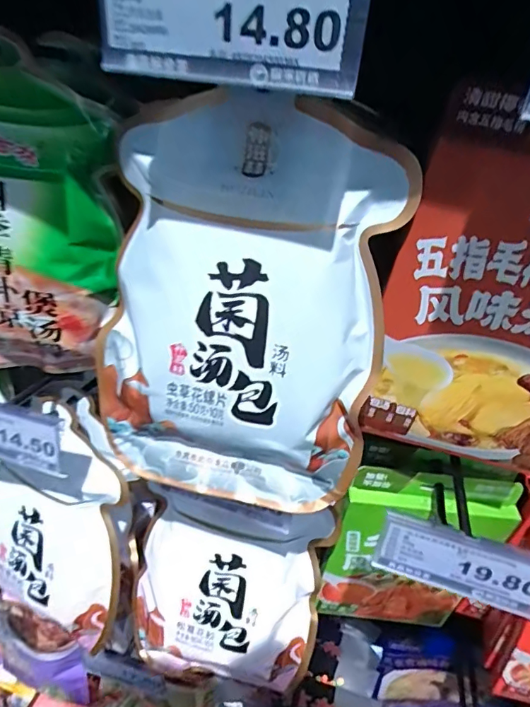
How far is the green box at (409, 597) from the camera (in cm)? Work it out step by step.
Edge pixels: (343, 503), (519, 524)
Actual size: about 16.3 cm
Size in the image = sqrt((519 - 343)^2 + (524 - 503)^2) = 177 px
Focal length: about 470 px
Depth = focal length * actual size / size in the image = 470 * 16.3 / 177 = 43.3 cm
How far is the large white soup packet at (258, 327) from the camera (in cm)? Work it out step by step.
Edge pixels: (258, 91), (261, 508)
Actual size: about 23.5 cm
Size in the image = sqrt((261 - 258)^2 + (508 - 91)^2) = 417 px
Depth = focal length * actual size / size in the image = 470 * 23.5 / 417 = 26.5 cm
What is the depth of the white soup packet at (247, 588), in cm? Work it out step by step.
Edge pixels: (135, 581), (315, 609)
Actual size: about 15.9 cm
Size in the image = sqrt((315 - 135)^2 + (609 - 581)^2) = 182 px
Depth = focal length * actual size / size in the image = 470 * 15.9 / 182 = 41.1 cm
